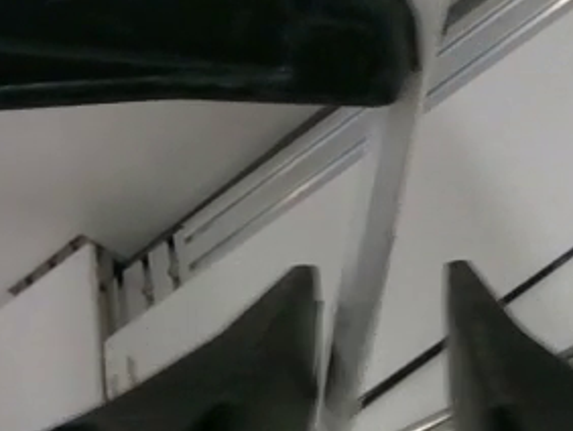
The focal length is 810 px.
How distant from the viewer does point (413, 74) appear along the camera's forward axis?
91mm

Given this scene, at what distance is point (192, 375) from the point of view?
0.10 m

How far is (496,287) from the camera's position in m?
0.46

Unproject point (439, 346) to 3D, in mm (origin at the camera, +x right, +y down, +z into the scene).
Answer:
(89, 76, 460)

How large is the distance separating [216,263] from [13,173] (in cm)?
19.1

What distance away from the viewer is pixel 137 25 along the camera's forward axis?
9.3cm

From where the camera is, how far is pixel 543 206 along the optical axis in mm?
458

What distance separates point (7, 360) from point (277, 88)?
0.70 meters

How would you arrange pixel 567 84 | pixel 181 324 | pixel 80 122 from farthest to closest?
pixel 80 122 → pixel 181 324 → pixel 567 84

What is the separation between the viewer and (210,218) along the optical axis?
2.252 feet

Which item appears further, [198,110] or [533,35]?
[198,110]

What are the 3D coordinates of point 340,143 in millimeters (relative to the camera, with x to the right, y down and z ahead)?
(42, -56, 620)

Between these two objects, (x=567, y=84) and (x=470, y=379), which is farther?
(x=567, y=84)

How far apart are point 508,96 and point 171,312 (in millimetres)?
301

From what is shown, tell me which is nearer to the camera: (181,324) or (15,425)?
(181,324)

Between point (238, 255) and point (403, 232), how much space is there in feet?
0.48

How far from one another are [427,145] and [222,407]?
18.54 inches

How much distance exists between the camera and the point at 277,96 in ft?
0.30

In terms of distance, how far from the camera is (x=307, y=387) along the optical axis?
12.4 cm

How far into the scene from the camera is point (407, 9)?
0.09m

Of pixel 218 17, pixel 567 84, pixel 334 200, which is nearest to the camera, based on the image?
pixel 218 17

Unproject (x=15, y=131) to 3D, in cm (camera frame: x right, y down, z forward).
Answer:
(-21.0, -6.7, 66.5)

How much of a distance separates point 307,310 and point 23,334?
2.168 ft
